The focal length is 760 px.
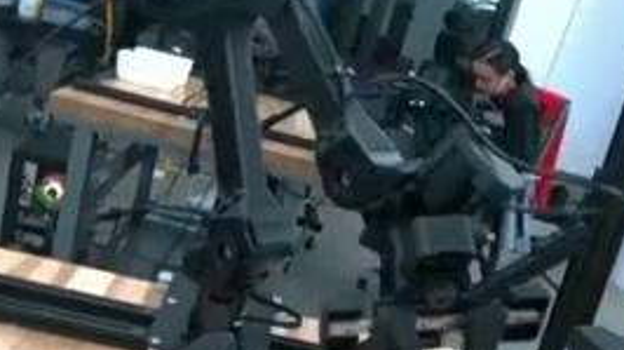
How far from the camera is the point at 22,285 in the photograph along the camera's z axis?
825 millimetres

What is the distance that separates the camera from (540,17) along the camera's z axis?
4397 mm

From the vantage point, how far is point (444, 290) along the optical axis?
59.3 centimetres

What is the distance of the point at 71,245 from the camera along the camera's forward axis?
7.717ft

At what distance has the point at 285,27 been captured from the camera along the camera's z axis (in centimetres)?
73.2

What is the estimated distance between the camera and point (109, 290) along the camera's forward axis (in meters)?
0.884

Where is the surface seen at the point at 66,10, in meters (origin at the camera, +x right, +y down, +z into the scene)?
(-1.179, -0.784, 3.741)

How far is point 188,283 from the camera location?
871mm

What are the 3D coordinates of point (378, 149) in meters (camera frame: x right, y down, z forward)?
(0.061, -0.022, 0.690)

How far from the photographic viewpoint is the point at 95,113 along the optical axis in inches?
81.21

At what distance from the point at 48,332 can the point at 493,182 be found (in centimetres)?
46.9

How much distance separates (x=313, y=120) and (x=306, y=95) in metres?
0.026

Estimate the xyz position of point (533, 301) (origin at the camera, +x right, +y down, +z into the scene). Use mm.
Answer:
(182, 105, 614)

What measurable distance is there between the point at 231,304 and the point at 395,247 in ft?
0.751

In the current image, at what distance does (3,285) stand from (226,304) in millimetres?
245

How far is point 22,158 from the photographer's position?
2.739m
